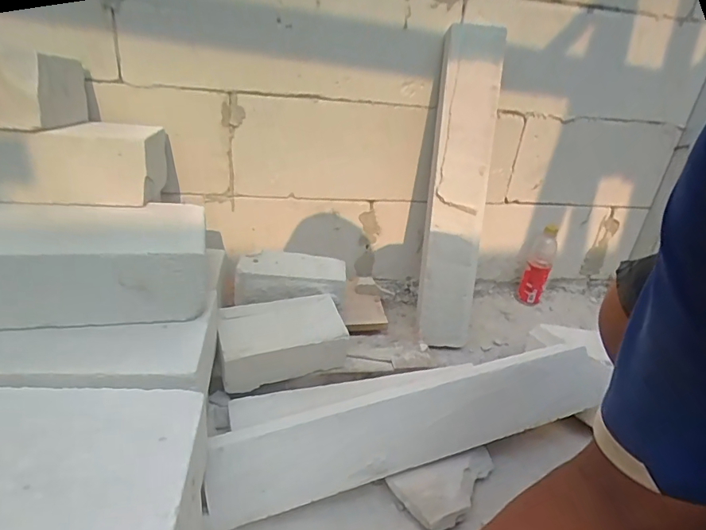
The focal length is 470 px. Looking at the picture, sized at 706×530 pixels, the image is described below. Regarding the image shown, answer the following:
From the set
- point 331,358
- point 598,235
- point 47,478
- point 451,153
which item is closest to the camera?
point 47,478

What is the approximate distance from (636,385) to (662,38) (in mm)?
1064

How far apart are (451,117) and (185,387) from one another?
670 millimetres

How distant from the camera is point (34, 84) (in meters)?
0.648

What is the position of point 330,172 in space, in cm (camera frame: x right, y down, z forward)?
(-4.9, -20.2, 103.1)

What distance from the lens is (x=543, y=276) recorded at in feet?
3.629

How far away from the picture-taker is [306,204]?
3.306 feet

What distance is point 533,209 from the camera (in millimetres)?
1146

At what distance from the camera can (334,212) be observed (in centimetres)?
103.5

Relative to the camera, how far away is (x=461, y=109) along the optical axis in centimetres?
89.6

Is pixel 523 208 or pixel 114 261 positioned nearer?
pixel 114 261

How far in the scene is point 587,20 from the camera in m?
0.987

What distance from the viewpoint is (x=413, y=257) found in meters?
1.125

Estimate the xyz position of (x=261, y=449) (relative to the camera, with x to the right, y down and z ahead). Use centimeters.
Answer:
(-11.2, 22.7, 58.3)

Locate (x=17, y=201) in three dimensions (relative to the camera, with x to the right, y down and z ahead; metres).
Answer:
(-0.494, -0.093, 0.697)

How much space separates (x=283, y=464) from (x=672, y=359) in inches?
18.05

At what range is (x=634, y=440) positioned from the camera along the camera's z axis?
0.980ft

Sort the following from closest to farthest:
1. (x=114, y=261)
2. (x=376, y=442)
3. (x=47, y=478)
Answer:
1. (x=47, y=478)
2. (x=114, y=261)
3. (x=376, y=442)

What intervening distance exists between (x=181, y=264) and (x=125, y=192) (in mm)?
191

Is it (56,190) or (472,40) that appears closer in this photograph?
(56,190)

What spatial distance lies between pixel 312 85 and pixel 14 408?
69.4cm

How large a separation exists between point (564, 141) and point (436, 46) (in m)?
0.371

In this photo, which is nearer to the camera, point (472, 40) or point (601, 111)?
point (472, 40)
